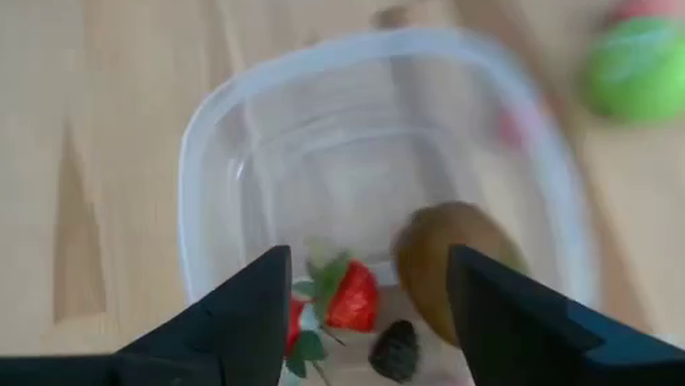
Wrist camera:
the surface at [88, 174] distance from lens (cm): 25
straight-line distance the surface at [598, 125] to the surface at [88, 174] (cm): 28
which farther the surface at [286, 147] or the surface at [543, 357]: surface at [286, 147]
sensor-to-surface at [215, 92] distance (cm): 26
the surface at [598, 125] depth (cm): 24
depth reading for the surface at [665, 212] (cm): 23
